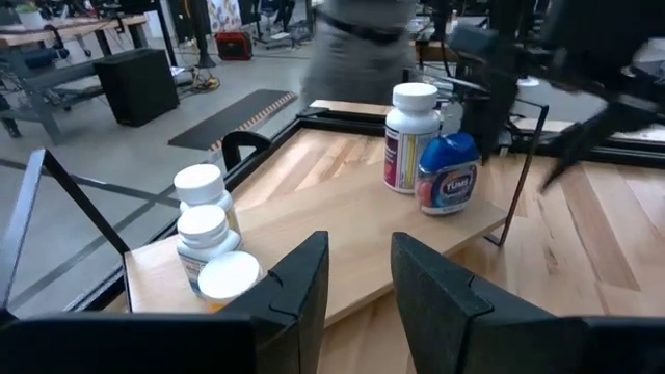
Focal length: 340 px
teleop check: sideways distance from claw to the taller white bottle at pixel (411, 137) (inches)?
3.0 in right
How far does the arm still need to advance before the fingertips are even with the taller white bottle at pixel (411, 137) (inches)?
11.3 in
